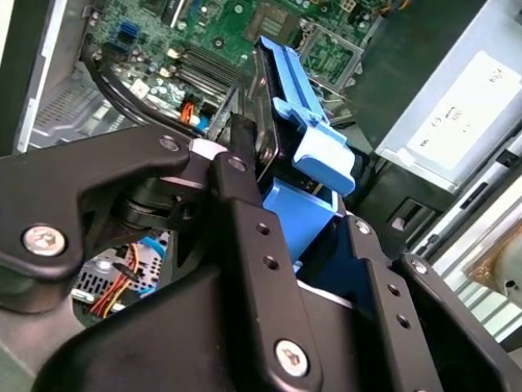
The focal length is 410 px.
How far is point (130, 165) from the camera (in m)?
0.09
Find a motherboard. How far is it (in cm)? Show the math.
Position in the image: (331, 0)
Endpoints: (89, 26), (375, 26)
Apparent span = 375 − 89 = 286 px
True span ≈ 27.5 cm
Distance from the camera = focal length × true span / apparent span = 410 × 27.5 / 286 = 39.4 cm
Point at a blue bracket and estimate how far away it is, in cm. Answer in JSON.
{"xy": [324, 157], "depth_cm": 13.0}
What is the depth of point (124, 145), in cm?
9.7
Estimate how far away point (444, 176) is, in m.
0.32
